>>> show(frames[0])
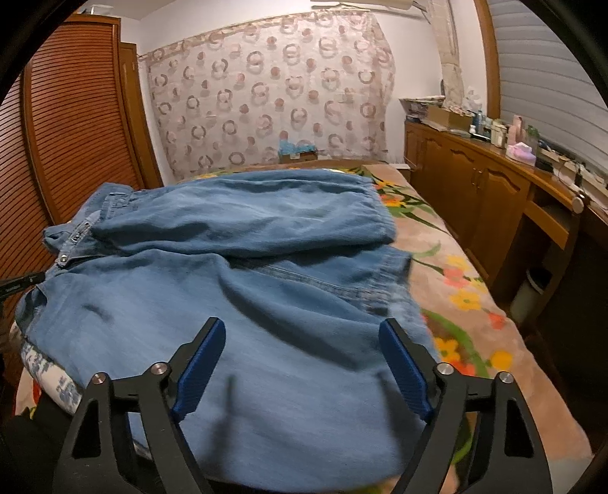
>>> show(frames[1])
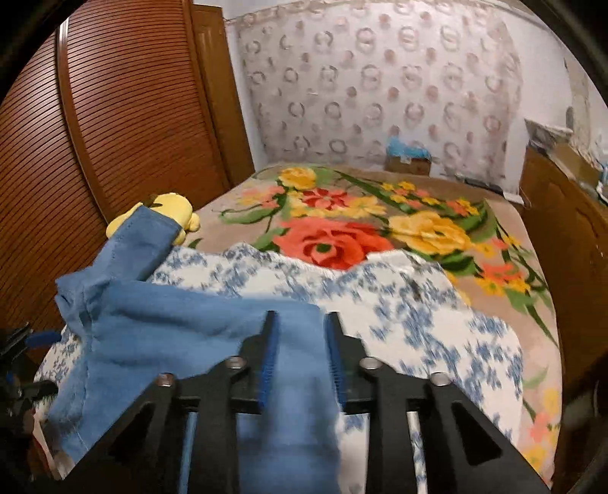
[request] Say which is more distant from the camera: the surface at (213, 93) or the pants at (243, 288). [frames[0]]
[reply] The surface at (213, 93).
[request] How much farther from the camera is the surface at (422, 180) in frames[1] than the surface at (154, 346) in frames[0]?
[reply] 904 mm.
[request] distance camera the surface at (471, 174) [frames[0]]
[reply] 980 mm.
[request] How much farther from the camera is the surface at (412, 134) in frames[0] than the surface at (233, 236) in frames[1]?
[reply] 795 mm.
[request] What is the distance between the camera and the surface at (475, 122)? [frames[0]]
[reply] 1034 mm.
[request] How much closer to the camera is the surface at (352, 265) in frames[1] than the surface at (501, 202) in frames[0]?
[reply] 115 mm.
